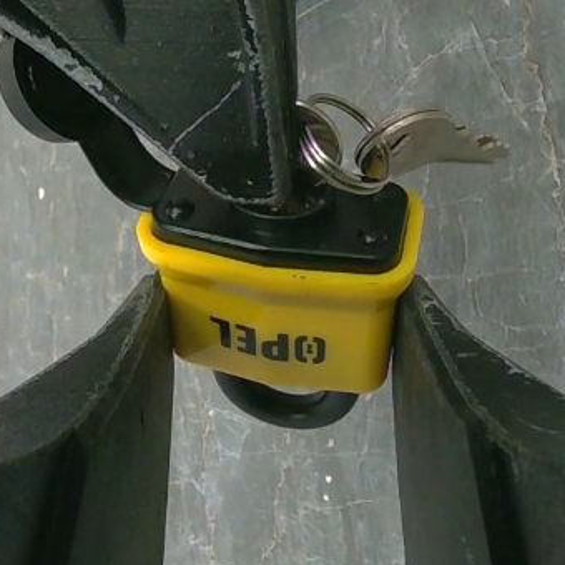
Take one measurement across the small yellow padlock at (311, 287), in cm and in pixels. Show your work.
True span ≈ 4.3 cm
Edge pixels: (163, 283), (402, 290)
Span in the image = √((402 - 163)² + (290 - 283)²) = 239 px
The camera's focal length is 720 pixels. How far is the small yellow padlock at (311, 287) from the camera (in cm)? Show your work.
Distance = focal length · true span / span in the image = 720 · 4.3 / 239 = 13.0 cm
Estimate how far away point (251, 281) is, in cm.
12.1
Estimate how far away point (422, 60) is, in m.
0.225
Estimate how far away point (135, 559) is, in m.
0.097
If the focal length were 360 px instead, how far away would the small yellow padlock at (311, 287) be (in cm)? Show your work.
Distance = focal length · true span / span in the image = 360 · 4.3 / 239 = 6.5 cm
